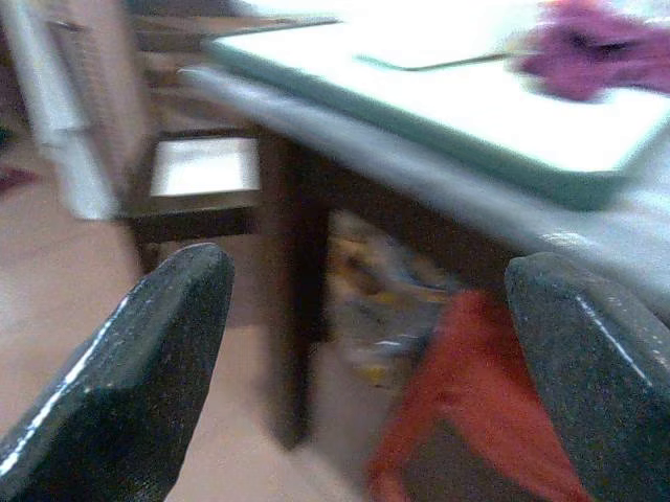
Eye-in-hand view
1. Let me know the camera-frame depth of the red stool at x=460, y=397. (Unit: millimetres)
518 millimetres
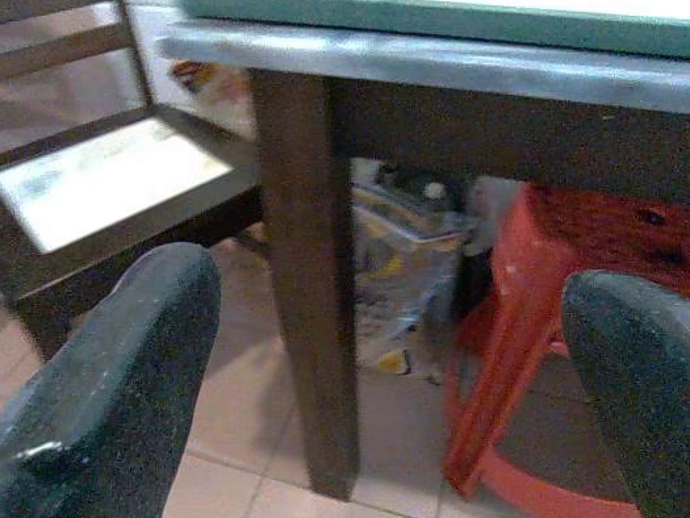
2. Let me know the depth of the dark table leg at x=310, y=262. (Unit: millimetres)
490 millimetres
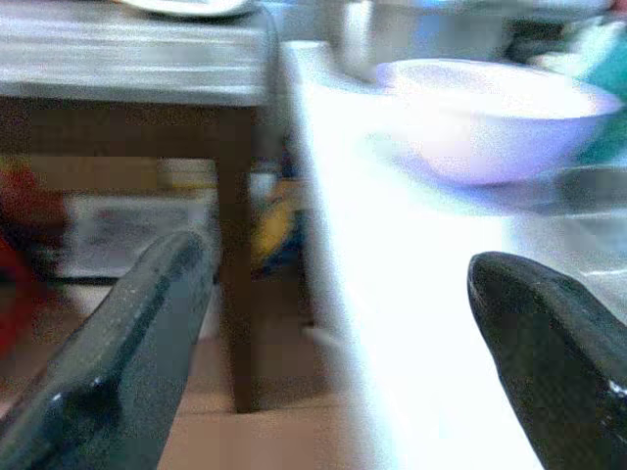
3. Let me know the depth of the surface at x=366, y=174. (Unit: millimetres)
302 millimetres
